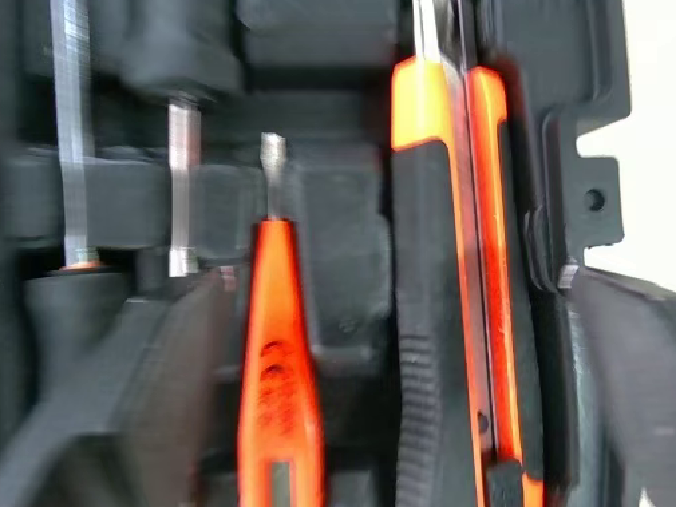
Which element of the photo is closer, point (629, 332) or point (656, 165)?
point (629, 332)

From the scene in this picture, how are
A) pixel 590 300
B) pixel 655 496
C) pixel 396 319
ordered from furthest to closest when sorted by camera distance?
pixel 396 319, pixel 590 300, pixel 655 496

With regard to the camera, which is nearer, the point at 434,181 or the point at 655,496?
the point at 655,496

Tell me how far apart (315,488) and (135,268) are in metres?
0.062

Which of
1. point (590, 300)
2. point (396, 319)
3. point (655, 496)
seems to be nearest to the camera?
point (655, 496)

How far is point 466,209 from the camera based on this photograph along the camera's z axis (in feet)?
0.392

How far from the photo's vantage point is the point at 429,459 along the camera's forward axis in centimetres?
11.0

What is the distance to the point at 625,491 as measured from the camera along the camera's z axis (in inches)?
4.43

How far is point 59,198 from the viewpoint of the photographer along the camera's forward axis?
0.374ft

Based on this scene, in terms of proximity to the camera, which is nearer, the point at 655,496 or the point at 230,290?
the point at 655,496

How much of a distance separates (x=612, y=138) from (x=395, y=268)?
0.218ft

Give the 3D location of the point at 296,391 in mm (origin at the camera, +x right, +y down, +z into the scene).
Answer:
(-9, 30, 115)

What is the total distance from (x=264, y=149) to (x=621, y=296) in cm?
7.9

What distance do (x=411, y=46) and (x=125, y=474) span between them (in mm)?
103

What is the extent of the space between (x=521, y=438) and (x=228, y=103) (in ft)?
0.349

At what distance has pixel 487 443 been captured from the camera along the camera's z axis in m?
0.119

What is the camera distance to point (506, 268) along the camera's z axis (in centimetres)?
11.9

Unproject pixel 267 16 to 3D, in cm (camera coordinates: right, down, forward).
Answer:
(-1.6, -5.2, 11.7)

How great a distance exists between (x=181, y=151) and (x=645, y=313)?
0.096 metres

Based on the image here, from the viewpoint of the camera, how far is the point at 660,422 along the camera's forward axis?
72mm

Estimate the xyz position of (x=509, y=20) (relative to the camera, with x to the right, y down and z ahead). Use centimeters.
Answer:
(3.9, -5.3, 11.8)

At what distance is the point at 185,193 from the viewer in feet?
0.379

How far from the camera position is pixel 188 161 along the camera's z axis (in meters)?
0.118
